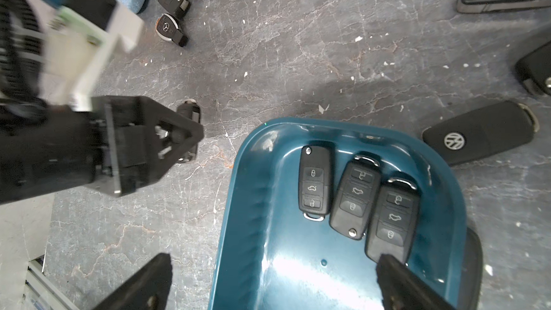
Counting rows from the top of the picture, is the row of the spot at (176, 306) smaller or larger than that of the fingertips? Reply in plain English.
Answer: The row number is larger for the spot at (176, 306).
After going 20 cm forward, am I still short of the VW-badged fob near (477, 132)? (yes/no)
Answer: no
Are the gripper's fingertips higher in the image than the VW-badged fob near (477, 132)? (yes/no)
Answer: No.
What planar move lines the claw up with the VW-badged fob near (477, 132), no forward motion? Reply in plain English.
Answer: Adjust 15.0 cm to the right and 2.2 cm up.
